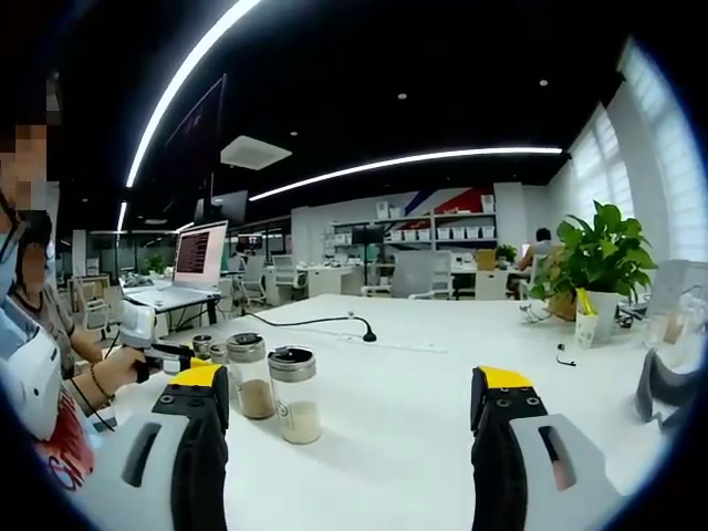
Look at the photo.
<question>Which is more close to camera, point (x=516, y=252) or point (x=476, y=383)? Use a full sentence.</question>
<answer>Of point (x=516, y=252) and point (x=476, y=383), the shallower in depth is point (x=476, y=383).</answer>
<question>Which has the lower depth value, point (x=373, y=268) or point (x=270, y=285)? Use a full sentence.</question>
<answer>From the camera's viewpoint, the closer of point (x=373, y=268) and point (x=270, y=285) is point (x=270, y=285).</answer>
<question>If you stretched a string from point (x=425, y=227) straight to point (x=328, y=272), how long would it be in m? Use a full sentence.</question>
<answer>The direct distance between point (x=425, y=227) and point (x=328, y=272) works out to 2.61 metres.</answer>
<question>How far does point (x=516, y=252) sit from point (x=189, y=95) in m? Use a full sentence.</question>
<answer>A straight line from point (x=189, y=95) to point (x=516, y=252) would be 4.49 metres long.</answer>
